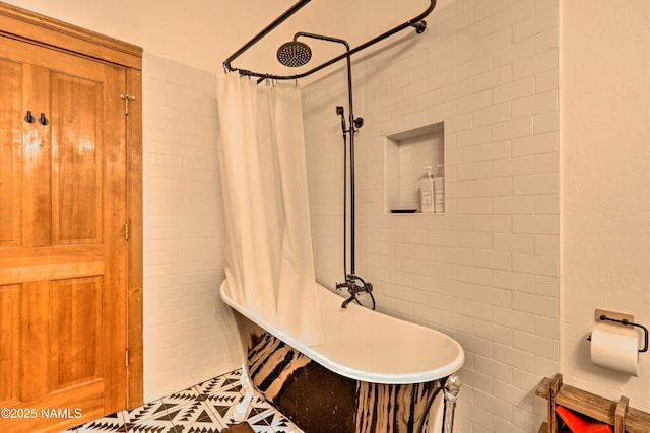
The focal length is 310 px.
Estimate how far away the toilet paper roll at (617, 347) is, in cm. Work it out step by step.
Edges: (595, 325), (636, 376)
Physical span ≈ 22.1 cm
Span in the image = √((636 − 595)² + (376 − 325)²) = 65 px
Distance = focal length × physical span / span in the image = 310 × 22.1 / 65 = 105.4 cm
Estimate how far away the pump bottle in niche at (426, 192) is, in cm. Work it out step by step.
Edges: (426, 167), (427, 213)
Physical span ≈ 24.9 cm
Span in the image = √((427 − 426)² + (213 − 167)²) = 46 px
Distance = focal length × physical span / span in the image = 310 × 24.9 / 46 = 167.8 cm
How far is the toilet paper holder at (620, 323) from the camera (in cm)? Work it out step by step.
Edges: (596, 310), (649, 348)
Physical span ≈ 23.4 cm
Span in the image = √((649 − 596)² + (348 − 310)²) = 65 px
Distance = focal length × physical span / span in the image = 310 × 23.4 / 65 = 111.6 cm
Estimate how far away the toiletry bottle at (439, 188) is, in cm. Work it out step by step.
Edges: (439, 164), (439, 212)
Physical span ≈ 25.8 cm
Span in the image = 212 − 164 = 48 px
Distance = focal length × physical span / span in the image = 310 × 25.8 / 48 = 166.6 cm
